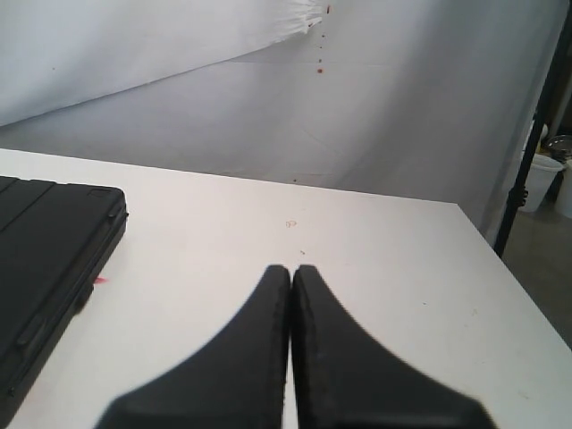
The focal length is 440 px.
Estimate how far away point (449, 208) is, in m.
0.719
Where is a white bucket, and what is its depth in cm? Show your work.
Location: (545, 167)
Edges: (533, 211), (549, 158)
Size in pixels = √((549 - 533)² + (211 - 158)²) = 55 px
Actual size ≈ 31.7 cm
Depth = focal length × actual size / size in pixels = 440 × 31.7 / 55 = 253.6 cm
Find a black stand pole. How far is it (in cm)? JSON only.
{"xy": [517, 196], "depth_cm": 98.9}
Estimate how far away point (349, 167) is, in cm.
101.1
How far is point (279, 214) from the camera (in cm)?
61.6
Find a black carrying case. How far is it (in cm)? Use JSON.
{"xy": [60, 230], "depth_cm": 41.5}
